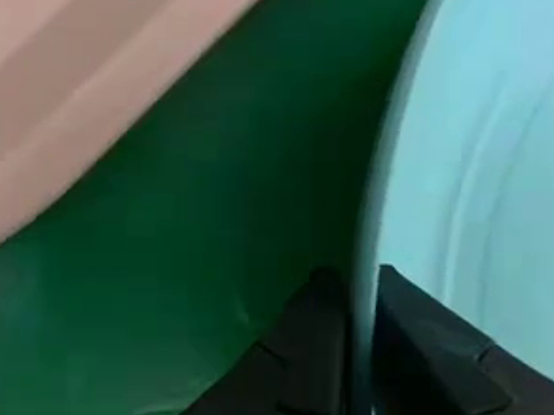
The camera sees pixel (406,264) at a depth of 4.6 inches.
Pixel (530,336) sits 5.5 inches from the camera.
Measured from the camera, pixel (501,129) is 5.2 inches away.
